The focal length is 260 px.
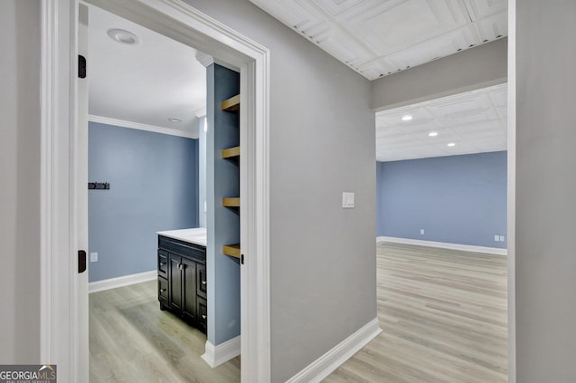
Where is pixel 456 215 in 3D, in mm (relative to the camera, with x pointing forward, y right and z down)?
(6992, 4566, 664)

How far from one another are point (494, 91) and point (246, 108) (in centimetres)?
278

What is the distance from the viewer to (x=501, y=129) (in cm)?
424

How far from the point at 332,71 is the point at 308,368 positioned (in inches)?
87.1

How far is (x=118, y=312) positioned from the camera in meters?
3.04

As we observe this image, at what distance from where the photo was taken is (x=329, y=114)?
2.02 m

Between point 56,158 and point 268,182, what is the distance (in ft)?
3.09

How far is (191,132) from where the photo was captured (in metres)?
4.81

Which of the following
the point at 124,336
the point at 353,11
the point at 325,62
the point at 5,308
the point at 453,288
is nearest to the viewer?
the point at 5,308

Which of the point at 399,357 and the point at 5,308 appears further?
the point at 399,357

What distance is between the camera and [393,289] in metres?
3.86

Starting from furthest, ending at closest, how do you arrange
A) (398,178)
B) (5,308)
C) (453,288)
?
(398,178)
(453,288)
(5,308)

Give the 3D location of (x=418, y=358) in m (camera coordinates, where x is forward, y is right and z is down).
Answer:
(2.13, 1.08, 1.38)

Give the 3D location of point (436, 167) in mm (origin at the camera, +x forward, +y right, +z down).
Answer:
(7294, 4199, -664)

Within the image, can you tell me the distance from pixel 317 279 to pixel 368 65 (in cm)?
181

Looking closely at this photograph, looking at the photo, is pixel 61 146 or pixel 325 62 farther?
pixel 325 62

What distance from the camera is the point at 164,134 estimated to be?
4.59m

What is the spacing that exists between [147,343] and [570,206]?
116 inches

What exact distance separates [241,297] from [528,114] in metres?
1.53

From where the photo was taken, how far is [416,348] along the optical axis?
2279 millimetres

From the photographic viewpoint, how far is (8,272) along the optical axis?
0.79 m

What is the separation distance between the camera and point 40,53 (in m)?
0.84

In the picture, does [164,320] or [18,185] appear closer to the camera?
[18,185]
